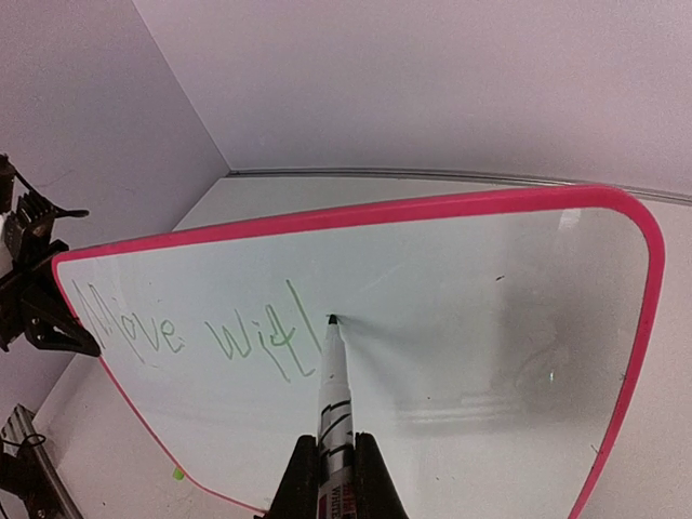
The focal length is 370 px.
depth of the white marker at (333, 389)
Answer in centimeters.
approximately 10.5 cm
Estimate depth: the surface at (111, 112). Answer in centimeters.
approximately 62.8 cm
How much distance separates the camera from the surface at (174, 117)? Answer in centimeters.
approximately 75.5 cm
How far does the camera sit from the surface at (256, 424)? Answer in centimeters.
approximately 20.1 cm
